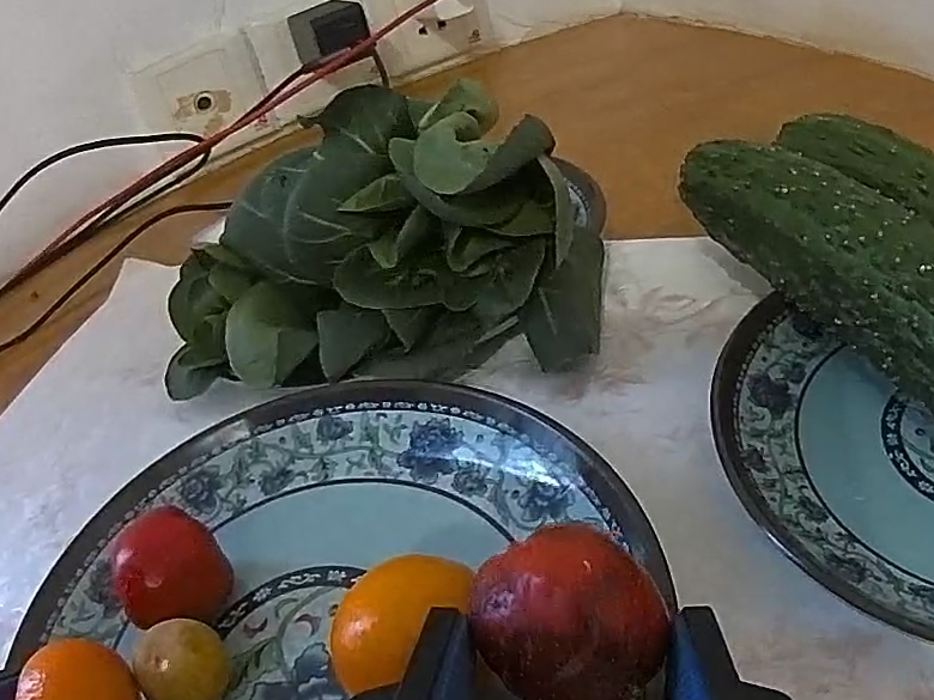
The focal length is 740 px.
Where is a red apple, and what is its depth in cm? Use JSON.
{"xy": [570, 621], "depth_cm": 11.2}
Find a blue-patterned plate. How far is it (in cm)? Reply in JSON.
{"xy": [856, 481], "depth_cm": 17.5}
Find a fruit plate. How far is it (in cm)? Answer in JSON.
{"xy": [310, 486], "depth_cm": 20.1}
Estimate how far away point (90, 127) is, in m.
0.407
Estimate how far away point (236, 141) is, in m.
0.470
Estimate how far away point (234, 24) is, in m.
0.432
